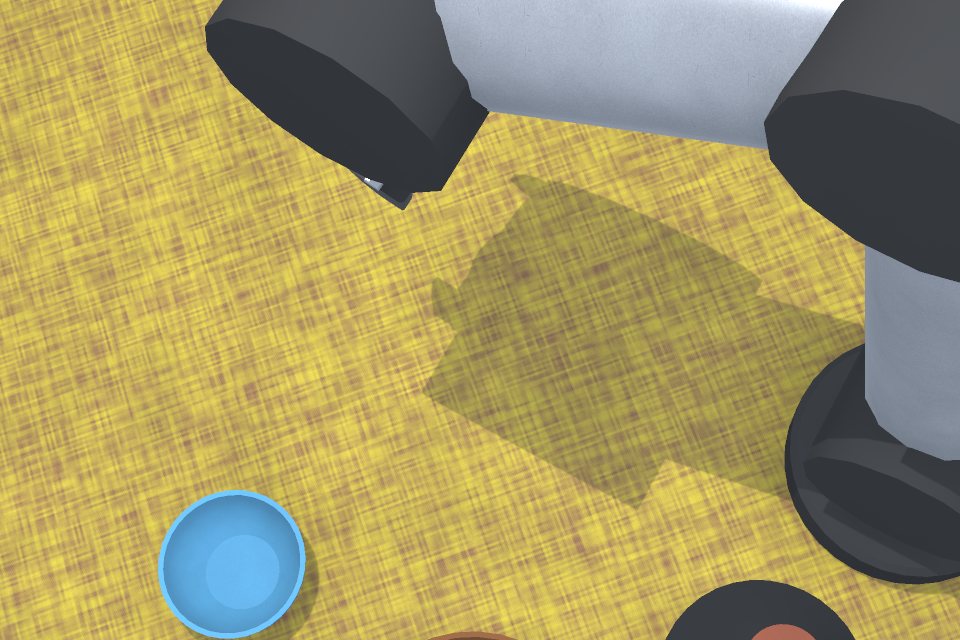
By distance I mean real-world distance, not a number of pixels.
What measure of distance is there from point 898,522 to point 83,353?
0.497 metres

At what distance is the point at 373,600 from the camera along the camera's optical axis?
0.905m

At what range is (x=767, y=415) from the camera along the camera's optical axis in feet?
3.033

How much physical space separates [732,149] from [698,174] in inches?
1.08

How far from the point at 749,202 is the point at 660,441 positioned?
0.164 m

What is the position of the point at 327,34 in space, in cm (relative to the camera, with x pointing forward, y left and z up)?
(53.4, 5.2, 9.8)

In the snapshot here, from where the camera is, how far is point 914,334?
0.622 m

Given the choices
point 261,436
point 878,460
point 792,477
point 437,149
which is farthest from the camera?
point 261,436

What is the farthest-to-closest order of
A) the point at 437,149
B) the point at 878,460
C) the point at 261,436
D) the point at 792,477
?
the point at 261,436 → the point at 792,477 → the point at 878,460 → the point at 437,149

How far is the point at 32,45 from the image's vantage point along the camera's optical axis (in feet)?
3.404

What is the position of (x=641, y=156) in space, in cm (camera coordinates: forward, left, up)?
(98.3, -10.2, 10.3)

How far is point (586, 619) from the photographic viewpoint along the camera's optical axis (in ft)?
2.931

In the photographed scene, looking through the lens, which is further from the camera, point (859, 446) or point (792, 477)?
point (792, 477)

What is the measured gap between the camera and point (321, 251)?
97.7 centimetres

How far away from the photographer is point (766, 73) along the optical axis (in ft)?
1.619

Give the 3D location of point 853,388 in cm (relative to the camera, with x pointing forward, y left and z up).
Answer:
(78.6, -18.9, -3.5)

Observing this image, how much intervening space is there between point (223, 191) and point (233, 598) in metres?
0.261

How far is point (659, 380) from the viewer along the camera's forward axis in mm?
936

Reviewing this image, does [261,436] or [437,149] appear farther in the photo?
[261,436]

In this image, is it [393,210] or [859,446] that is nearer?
[859,446]

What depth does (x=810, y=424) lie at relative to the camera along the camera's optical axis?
885mm

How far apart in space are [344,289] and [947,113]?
57.8cm

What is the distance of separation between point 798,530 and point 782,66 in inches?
18.40
